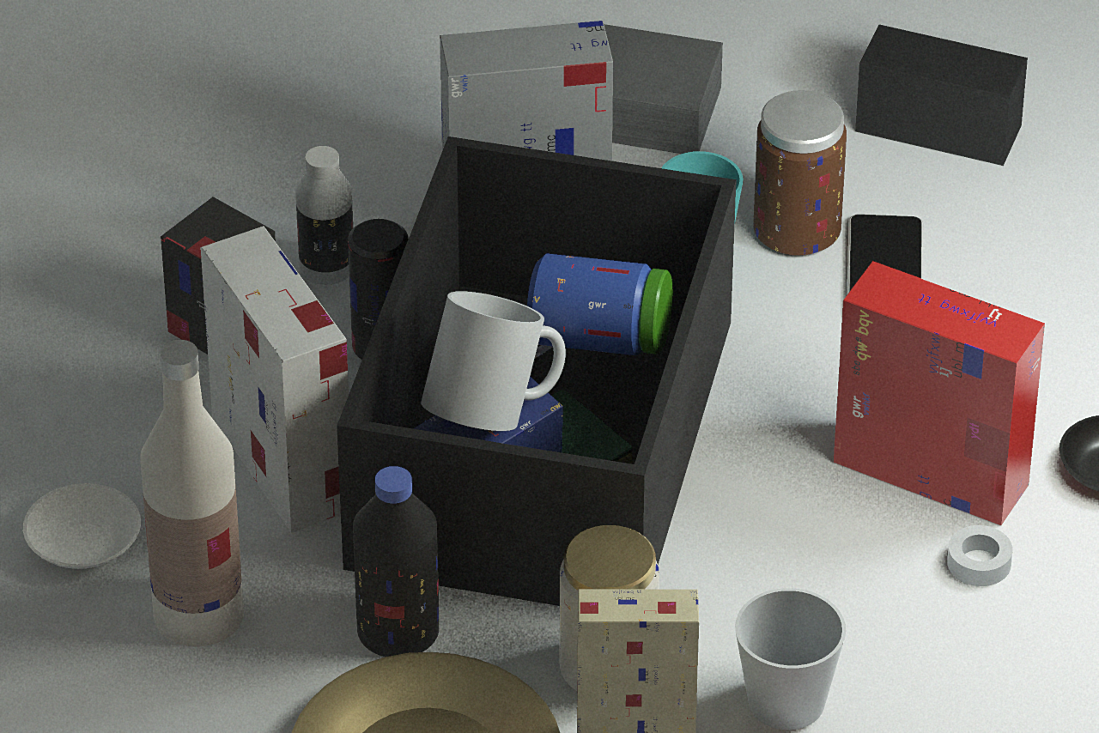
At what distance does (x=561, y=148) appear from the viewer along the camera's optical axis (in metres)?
4.156

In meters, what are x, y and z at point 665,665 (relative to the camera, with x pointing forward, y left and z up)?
(3.668, -0.093, -0.238)

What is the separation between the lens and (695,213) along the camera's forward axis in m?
4.056

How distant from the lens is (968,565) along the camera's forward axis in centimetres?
389.9

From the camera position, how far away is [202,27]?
445.8cm

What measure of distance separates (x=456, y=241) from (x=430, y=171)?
185mm

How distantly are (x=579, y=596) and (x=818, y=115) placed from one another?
675 millimetres

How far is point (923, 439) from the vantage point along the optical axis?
155.15 inches

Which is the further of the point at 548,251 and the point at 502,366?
the point at 548,251

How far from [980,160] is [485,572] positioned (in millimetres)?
726

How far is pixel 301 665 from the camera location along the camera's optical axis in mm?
3840

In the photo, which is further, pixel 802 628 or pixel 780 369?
pixel 780 369

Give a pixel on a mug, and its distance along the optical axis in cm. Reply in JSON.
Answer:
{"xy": [487, 361], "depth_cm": 382.9}

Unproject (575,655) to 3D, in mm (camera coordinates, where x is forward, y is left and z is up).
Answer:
(3782, -22, -237)

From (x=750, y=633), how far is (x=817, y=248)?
21.23 inches

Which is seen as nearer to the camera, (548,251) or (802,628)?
(802,628)

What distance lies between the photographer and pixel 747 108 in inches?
171.98

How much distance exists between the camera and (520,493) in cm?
381.0

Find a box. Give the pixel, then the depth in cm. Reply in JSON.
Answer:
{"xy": [663, 88], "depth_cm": 430.1}
